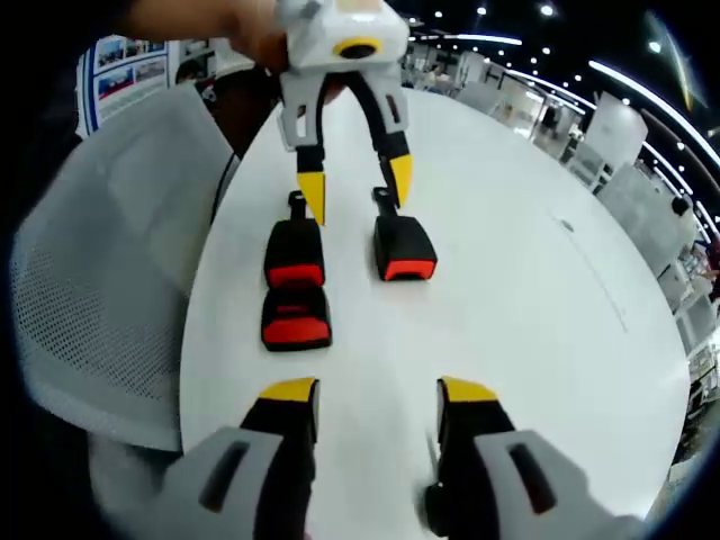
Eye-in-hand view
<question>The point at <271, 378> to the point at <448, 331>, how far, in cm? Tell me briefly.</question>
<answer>My estimate is 14.7 cm.</answer>
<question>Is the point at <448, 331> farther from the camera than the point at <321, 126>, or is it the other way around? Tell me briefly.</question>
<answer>The point at <448, 331>.</answer>
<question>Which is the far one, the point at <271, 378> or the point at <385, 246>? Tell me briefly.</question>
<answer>The point at <385, 246>, I'd say.</answer>
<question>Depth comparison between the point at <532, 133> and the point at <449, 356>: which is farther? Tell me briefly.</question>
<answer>Farther: the point at <532, 133></answer>
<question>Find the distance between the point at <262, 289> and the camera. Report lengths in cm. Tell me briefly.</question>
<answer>The camera is 19.7 cm from the point at <262, 289>.</answer>
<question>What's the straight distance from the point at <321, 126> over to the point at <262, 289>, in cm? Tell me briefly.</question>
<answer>Approximately 14.6 cm.</answer>
